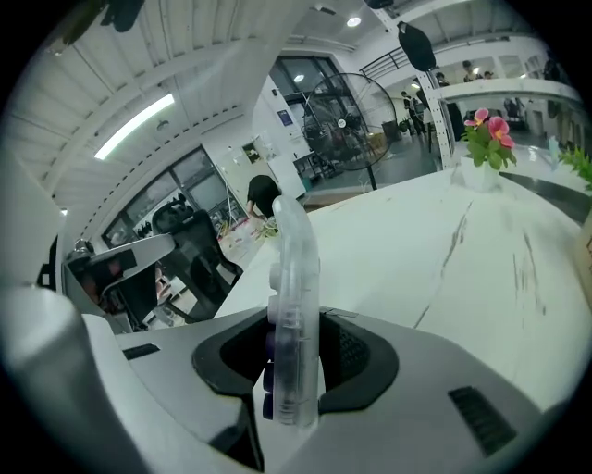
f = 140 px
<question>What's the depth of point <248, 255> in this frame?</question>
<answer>2.40 metres</answer>
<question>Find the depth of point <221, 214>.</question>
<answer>3.04 metres</answer>
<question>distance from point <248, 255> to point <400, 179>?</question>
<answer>2.55 metres</answer>
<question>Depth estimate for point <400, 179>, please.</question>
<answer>1.35 metres</answer>
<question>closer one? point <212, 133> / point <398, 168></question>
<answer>point <398, 168></answer>
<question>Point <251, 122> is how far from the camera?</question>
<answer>2.62 metres</answer>
